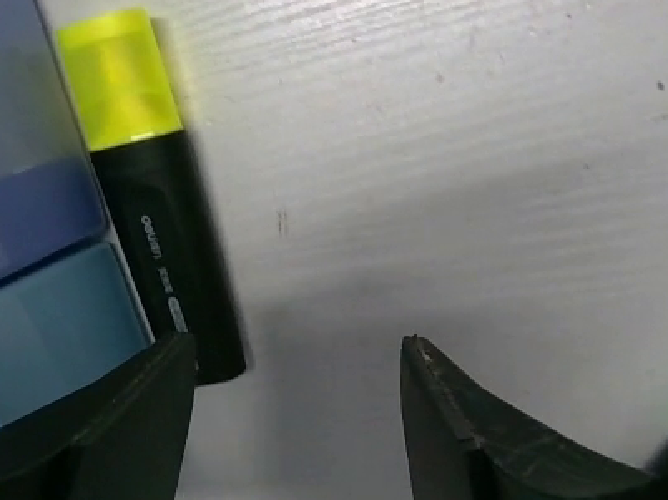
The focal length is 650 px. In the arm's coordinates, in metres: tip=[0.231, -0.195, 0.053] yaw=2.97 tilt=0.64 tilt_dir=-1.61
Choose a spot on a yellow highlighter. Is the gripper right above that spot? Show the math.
Yellow highlighter: at (110, 57)
Going straight down, the gripper lands at: (316, 296)
Gap right in the picture ≈ -0.051 m
Gap up in the picture ≈ 0.066 m
Picture right, in the arm's axes = (cos(yaw), sin(yaw)) = (cos(2.97), sin(2.97)) = (-0.985, 0.171)
Picture up, in the arm's axes = (-sin(yaw), cos(yaw)) = (-0.171, -0.985)
Move = gap right × picture right + gap up × picture up = -0.051 × (-0.985, 0.171) + 0.066 × (-0.171, -0.985) = (0.039, -0.074) m
Target = tip + move = (0.231, -0.195) + (0.039, -0.074) = (0.270, -0.269) m
Length of the move = √(0.039² + (-0.074)²) = 0.084 m
Lined up (within 0.02 m)? 0.084 ≥ 0.02, so no
